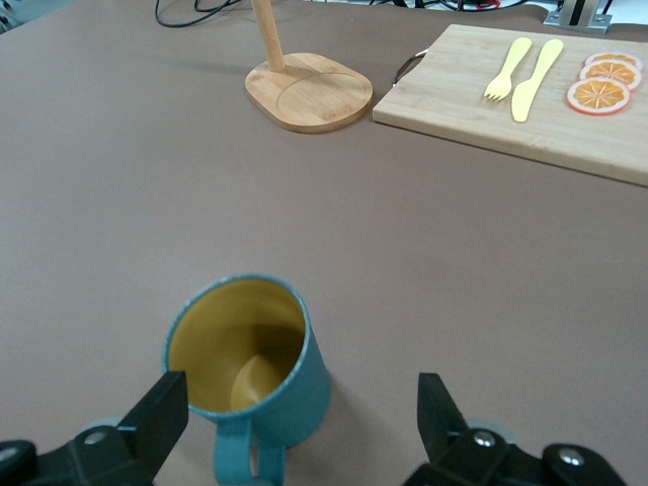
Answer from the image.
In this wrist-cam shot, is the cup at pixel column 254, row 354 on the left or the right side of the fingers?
The answer is left.
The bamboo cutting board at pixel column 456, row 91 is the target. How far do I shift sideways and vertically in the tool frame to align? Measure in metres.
Go 0.163 metres right and 0.221 metres up.
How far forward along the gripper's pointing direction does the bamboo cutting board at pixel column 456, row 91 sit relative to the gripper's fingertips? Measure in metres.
0.322 metres or so.
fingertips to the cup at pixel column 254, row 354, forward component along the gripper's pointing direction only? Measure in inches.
About 5.3 inches, forward only.
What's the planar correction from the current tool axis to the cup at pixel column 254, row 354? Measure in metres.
It's 0.046 metres left and 0.033 metres down.
